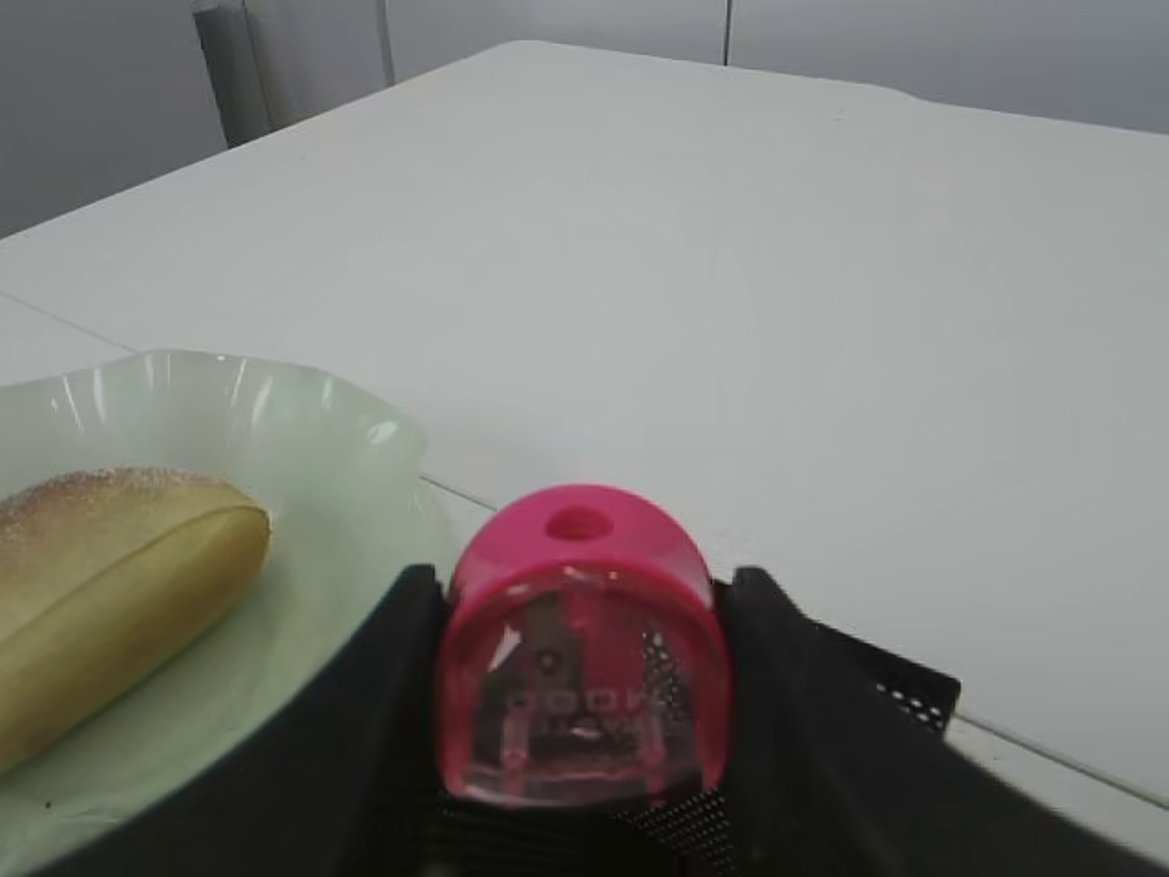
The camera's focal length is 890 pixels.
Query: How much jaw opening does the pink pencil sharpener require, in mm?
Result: approximately 33 mm
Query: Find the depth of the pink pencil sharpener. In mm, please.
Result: approximately 101 mm
